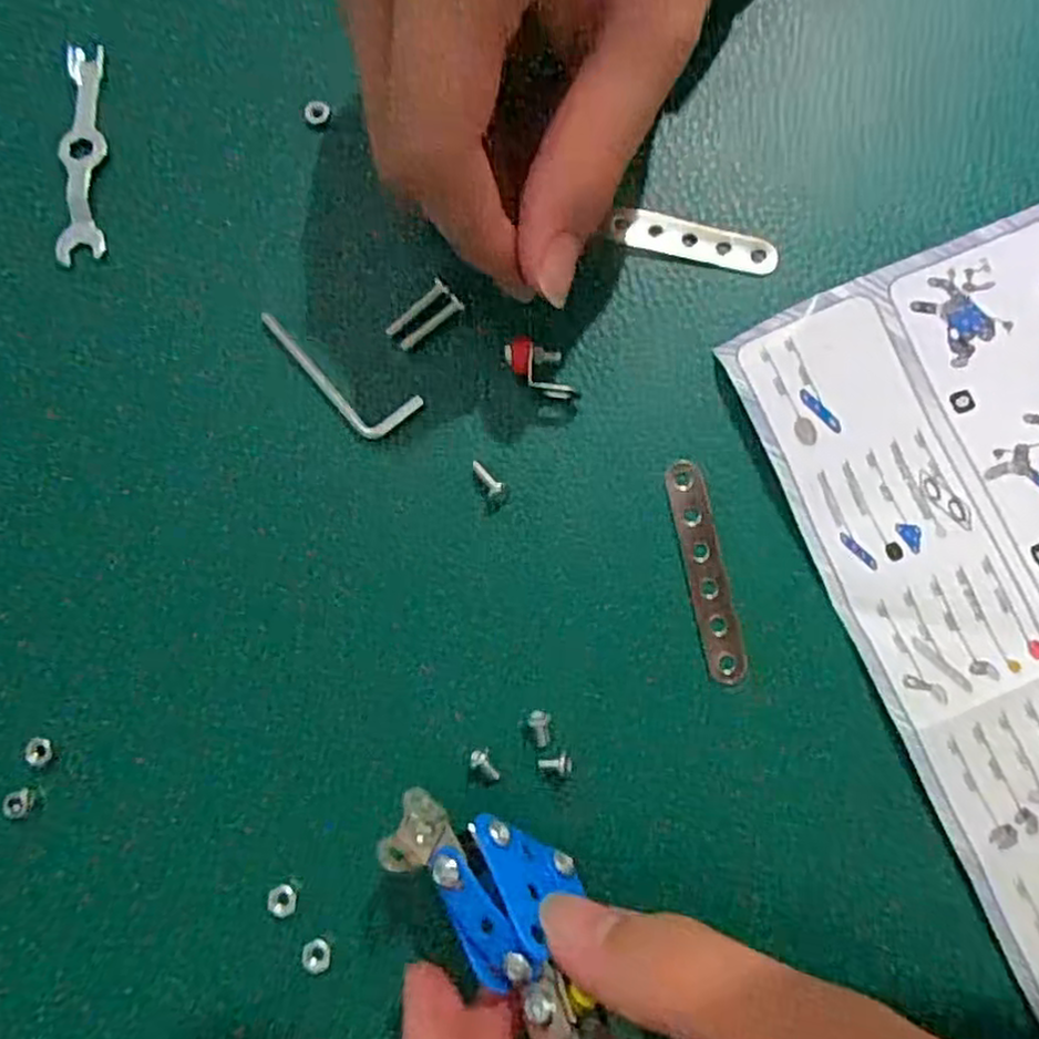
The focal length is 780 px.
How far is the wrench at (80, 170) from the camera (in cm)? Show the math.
Edge pixels: (72, 45), (69, 269)
Physical span across the view ≈ 6.7 cm
Span in pixels = √((72 − 69)² + (269 − 45)²) = 224 px
Distance from the camera = focal length × physical span ÷ span in pixels = 780 × 6.7 ÷ 224 = 23.3 cm
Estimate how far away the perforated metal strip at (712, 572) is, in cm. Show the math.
Edge pixels: (679, 461), (732, 686)
Physical span across the view ≈ 6.2 cm
Span in pixels = √((732 − 679)² + (686 − 461)²) = 231 px
Distance from the camera = focal length × physical span ÷ span in pixels = 780 × 6.2 ÷ 231 = 20.9 cm
